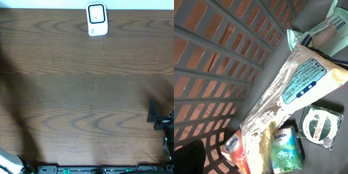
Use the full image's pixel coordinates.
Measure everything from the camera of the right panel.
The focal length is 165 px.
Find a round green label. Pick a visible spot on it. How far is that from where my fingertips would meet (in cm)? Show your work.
Where the fingertips would meet: at (280, 149), depth ~ 9.5 cm
Round green label: at (321, 126), depth ~ 27.5 cm
Ahead = object depth - fingertip depth = 27.5 - 9.5 = 18.0 cm
Right of the fingertips ~ 6.6 cm
Down from the fingertips ~ 2.4 cm
Distance = sqrt(ahead**2 + right**2 + down**2) = sqrt(18.0**2 + 6.6**2 + 2.4**2) = 19.3 cm
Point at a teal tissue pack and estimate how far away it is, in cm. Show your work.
Pixel: (286, 153)
Edges: (280, 128), (289, 171)
Size in the image = sqrt((289 - 280)**2 + (171 - 128)**2) = 44 px
Actual size ~ 7.5 cm
Distance from the camera = focal length * actual size / size in the image = 165 * 7.5 / 44 = 28.1 cm
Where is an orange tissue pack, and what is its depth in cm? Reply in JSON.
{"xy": [238, 153], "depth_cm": 29.3}
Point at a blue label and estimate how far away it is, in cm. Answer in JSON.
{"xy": [296, 88], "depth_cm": 19.0}
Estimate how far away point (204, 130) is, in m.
0.256
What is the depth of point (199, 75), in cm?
17.8
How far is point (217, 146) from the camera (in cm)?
30.1
